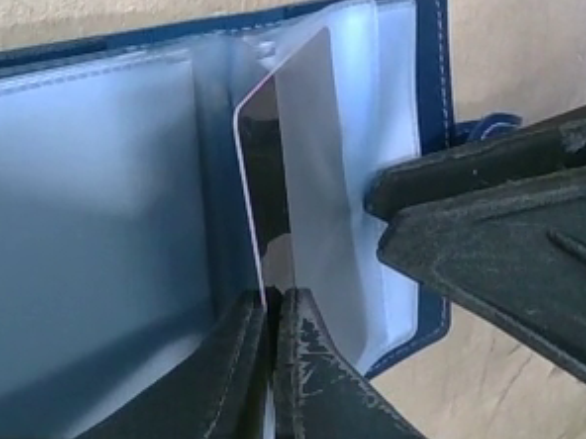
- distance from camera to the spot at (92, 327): 141 millimeters.
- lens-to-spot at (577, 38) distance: 262 millimeters.
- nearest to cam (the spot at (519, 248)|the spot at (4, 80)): The spot at (4, 80).
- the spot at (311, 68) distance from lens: 159 millimeters.
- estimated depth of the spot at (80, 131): 130 millimeters.
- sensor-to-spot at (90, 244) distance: 136 millimeters.
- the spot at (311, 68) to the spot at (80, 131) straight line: 52 millimeters.
